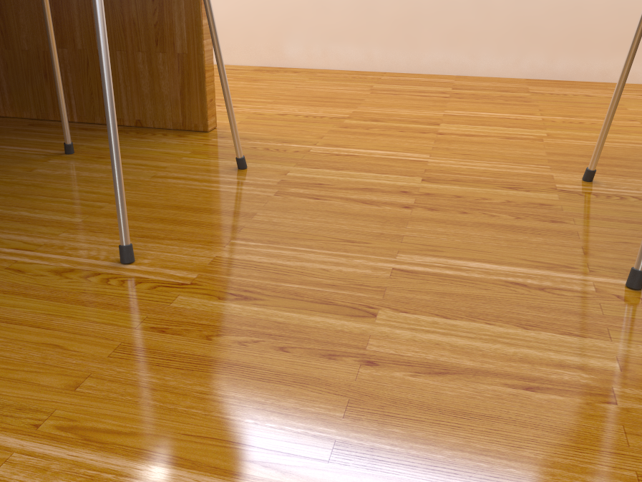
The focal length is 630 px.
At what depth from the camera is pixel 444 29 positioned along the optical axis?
6.86 feet

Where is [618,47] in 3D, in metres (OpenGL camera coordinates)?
(0.93, 0.60, -1.99)

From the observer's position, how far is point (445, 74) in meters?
2.15

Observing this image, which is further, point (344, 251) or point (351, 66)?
point (351, 66)

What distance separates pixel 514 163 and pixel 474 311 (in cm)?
59

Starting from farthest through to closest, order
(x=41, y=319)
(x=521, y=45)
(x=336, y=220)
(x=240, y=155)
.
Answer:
(x=521, y=45) → (x=240, y=155) → (x=336, y=220) → (x=41, y=319)

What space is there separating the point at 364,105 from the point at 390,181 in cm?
63

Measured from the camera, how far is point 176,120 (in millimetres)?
1404

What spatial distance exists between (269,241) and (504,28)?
1521 mm

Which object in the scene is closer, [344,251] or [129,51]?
[344,251]

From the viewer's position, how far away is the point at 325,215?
0.95 m

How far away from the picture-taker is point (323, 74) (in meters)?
2.14

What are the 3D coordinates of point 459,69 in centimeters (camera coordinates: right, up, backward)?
(46, 57, -213)

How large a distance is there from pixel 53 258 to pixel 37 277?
0.18 ft

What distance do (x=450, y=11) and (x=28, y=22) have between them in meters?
1.29

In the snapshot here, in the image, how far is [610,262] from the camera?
2.67ft

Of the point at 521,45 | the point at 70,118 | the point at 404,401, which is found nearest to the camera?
the point at 404,401

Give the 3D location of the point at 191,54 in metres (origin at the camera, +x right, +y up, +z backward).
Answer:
(-0.28, 0.40, -1.34)

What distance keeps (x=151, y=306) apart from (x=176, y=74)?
0.80m

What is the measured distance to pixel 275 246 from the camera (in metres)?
0.84

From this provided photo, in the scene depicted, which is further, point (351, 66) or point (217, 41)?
point (351, 66)

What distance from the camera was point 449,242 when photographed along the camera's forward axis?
0.86 m

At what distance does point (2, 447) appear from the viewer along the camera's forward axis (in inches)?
19.3
